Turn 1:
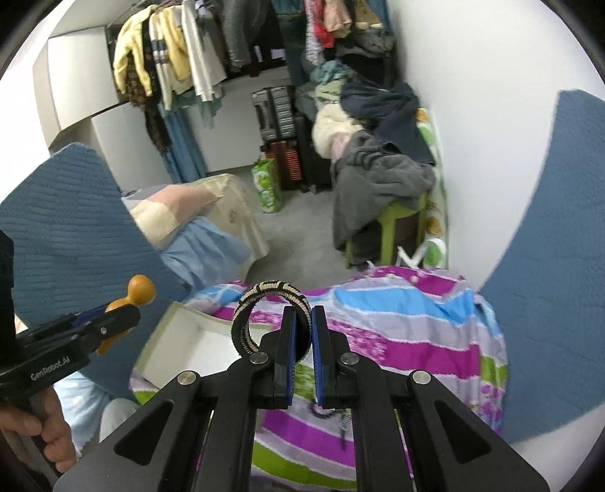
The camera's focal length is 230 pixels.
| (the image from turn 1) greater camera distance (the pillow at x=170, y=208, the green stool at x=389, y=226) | The green stool. |
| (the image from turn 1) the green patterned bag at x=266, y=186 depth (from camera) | 59 inches. |
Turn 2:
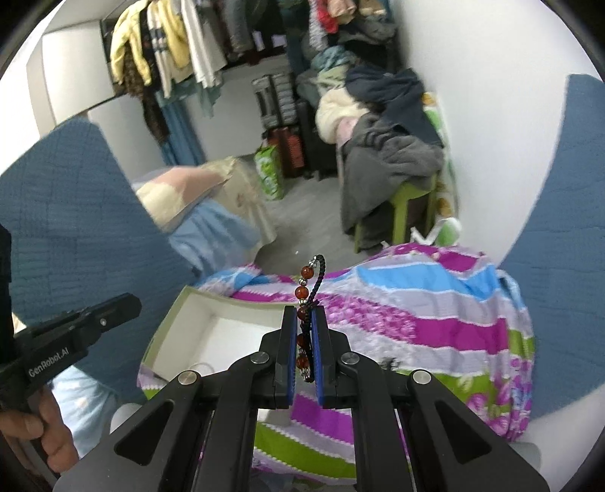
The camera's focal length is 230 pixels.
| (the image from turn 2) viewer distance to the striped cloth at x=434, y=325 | 15 inches. |
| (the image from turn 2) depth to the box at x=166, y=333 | 14 inches. |
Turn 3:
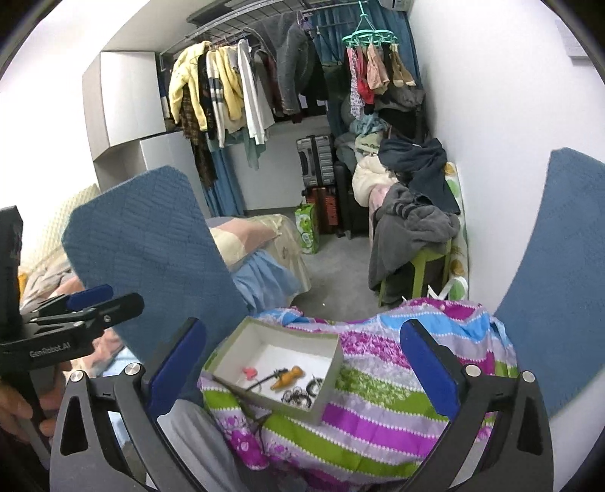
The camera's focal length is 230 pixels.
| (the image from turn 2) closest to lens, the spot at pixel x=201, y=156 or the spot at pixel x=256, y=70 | The spot at pixel x=256, y=70. |
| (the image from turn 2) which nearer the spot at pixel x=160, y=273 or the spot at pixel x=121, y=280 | The spot at pixel x=121, y=280. |
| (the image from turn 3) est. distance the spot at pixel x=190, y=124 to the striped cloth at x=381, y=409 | 72 inches. |
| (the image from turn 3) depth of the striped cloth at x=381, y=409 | 15 inches. |
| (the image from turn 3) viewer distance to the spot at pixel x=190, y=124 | 53 inches. |
